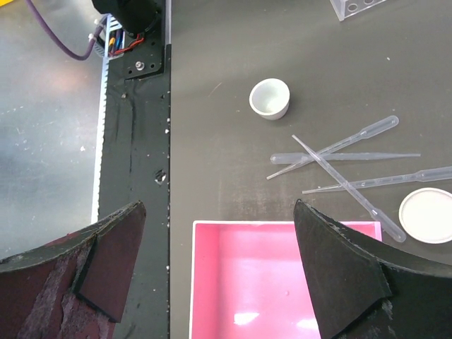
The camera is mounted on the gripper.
<question>So in this frame, is the gripper off to the left or the right of the pink rectangular plastic bin at [250, 293]?</question>
<answer>Left</answer>
<question>is the deeper white cup-shaped dish at [270, 95] farther than 13 cm from the gripper fingertips, measured straight-line? Reply YES or NO.</question>
<answer>YES</answer>
<question>Which vertical direction in the frame gets the pink rectangular plastic bin at [250, 293] over to the deeper white cup-shaped dish at [270, 95]?</question>
<answer>Up</answer>
